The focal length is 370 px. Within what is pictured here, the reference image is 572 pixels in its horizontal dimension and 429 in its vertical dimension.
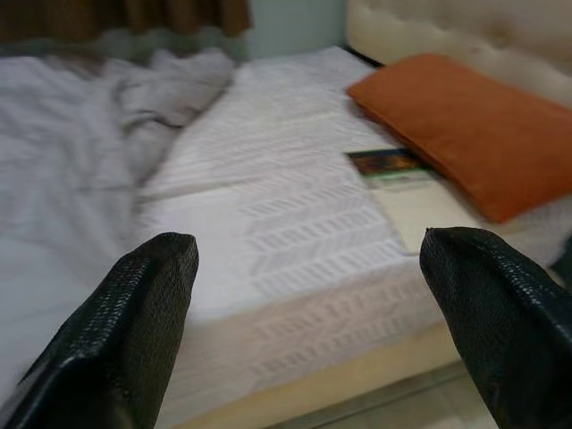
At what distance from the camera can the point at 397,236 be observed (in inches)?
21.57

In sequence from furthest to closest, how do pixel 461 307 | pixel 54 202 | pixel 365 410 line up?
pixel 365 410, pixel 54 202, pixel 461 307

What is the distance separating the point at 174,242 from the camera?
9.4 cm

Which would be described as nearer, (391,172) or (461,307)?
(461,307)

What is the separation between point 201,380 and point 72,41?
911 millimetres

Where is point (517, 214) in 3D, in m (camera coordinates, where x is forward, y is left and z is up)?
(0.534, -0.341, -0.002)

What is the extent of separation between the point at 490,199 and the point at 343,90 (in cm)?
55.3

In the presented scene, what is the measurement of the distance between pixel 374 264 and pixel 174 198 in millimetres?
343

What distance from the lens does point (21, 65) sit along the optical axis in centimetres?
98.4

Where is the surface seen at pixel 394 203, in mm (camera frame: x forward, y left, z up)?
(600, -175, 17)

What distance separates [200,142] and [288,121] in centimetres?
20.8

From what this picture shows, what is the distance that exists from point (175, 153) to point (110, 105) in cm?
14.9

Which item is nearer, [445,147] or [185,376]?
[185,376]

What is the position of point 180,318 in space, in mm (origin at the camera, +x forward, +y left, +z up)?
(89, 27, -26)

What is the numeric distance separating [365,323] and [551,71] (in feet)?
1.86

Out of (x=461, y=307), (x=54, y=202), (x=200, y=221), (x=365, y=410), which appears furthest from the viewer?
(x=365, y=410)

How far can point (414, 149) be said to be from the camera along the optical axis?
0.69 meters

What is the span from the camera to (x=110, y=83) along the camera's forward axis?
684 mm

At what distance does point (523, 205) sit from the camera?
0.53 m

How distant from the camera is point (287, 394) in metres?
0.60

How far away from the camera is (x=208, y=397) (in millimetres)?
519

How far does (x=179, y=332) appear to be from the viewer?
0.09 metres

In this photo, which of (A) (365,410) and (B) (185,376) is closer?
(B) (185,376)
